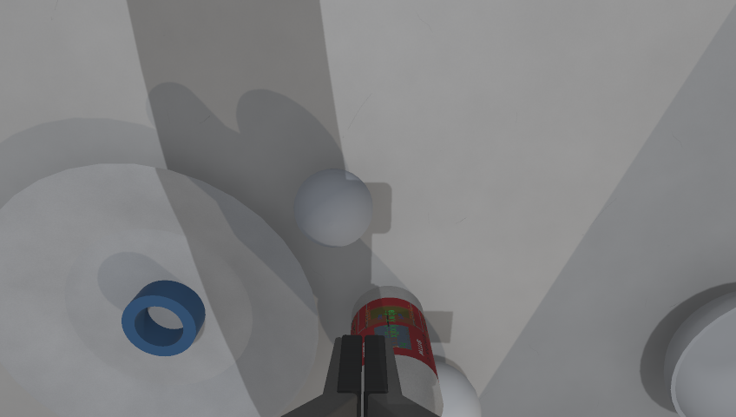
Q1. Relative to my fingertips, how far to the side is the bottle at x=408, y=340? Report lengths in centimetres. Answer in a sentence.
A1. Seen from the wrist camera, the bottle at x=408, y=340 is offset from the fingertips by 2.5 cm right.

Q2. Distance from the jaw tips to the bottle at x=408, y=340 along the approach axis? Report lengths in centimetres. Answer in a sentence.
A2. To be level with the bottle at x=408, y=340, the gripper must still advance 7.5 cm.

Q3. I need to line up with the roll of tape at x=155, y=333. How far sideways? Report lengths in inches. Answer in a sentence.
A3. The left/right displacement of the roll of tape at x=155, y=333 relative to the tool tip is 5.8 in left.

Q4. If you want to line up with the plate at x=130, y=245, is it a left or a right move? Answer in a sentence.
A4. To bring the tool in line with the plate at x=130, y=245, nudge it left.

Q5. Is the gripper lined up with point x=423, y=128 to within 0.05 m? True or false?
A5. false

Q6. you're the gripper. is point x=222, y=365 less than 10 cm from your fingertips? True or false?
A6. false

